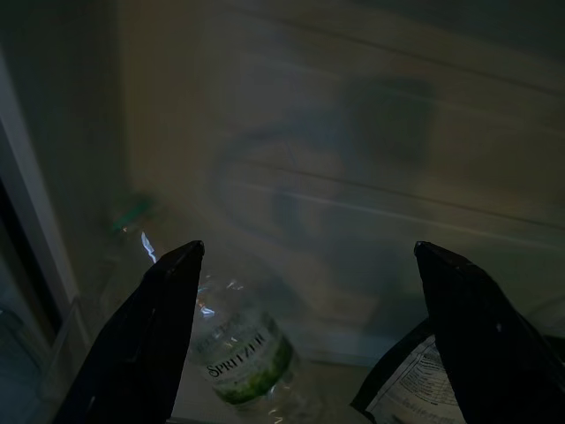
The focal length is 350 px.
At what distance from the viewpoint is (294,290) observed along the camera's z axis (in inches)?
11.22

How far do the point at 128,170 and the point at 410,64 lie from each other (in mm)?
176

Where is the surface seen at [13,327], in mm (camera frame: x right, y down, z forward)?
(-278, 117, 364)

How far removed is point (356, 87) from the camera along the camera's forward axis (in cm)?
18.7

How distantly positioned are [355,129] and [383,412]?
0.728 ft

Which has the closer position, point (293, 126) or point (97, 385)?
point (97, 385)

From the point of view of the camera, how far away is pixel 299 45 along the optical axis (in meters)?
0.176

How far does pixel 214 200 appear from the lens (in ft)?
0.793

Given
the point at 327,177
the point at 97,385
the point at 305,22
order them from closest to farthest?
the point at 97,385
the point at 305,22
the point at 327,177

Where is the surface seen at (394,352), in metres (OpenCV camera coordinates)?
(0.081, 0.101, 0.257)

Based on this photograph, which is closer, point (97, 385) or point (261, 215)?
point (97, 385)

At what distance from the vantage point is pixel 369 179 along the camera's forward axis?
22.4 centimetres

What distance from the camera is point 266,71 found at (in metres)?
0.185

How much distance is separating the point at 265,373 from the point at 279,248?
8.7 centimetres

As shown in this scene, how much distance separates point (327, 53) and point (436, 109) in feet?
0.219

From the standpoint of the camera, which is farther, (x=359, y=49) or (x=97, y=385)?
(x=359, y=49)

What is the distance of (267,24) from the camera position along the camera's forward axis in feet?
0.559

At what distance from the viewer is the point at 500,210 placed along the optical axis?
0.233 m

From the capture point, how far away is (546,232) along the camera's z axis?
242 mm

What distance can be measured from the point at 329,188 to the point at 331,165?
0.017 metres

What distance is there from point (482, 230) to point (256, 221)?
157mm

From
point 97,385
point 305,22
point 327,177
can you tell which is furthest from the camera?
point 327,177

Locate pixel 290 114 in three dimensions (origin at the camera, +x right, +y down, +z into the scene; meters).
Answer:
(0.004, -0.056, 0.200)
